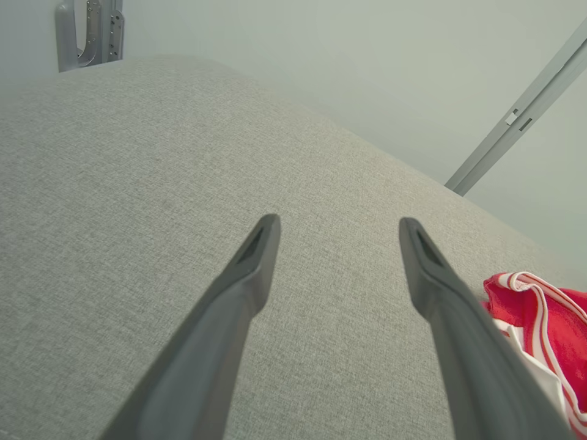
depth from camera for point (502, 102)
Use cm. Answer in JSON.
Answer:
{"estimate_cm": 58.3}
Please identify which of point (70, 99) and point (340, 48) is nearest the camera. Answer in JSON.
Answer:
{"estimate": "point (70, 99)"}
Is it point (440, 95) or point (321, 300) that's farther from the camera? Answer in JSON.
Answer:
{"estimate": "point (440, 95)"}
